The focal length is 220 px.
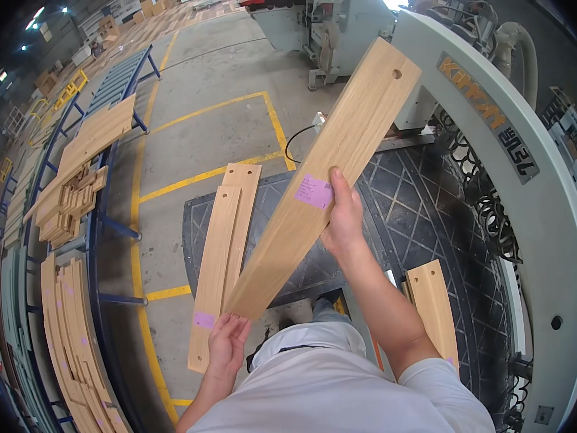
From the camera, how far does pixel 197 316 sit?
0.53 m

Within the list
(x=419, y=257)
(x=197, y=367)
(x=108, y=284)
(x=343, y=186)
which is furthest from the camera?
(x=108, y=284)

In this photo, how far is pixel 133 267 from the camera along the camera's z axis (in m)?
1.40

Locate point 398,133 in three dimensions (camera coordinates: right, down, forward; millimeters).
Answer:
(446, -342, 779)

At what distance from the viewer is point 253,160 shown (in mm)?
1692

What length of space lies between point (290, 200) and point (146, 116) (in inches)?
104.30

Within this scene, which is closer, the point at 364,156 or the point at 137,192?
the point at 364,156

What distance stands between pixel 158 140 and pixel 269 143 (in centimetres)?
113.2

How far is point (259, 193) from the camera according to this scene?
2.258 feet

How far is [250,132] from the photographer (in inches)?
71.30

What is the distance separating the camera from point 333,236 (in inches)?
12.30

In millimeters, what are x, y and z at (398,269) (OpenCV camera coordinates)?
(330, 158, 589)

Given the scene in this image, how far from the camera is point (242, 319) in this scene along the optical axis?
436mm

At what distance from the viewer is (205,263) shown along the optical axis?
583 millimetres

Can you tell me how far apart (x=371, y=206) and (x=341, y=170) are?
1.392 feet

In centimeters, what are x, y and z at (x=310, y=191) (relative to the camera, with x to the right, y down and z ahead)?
(3.0, -3.4, 30.3)

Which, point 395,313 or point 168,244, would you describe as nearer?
point 395,313

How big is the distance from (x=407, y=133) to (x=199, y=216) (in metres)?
0.87

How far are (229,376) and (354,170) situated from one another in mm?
417

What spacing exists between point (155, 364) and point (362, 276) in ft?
5.54

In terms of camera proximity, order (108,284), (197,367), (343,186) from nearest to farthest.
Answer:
(343,186), (197,367), (108,284)

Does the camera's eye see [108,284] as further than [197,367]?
Yes

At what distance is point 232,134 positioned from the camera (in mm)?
1775
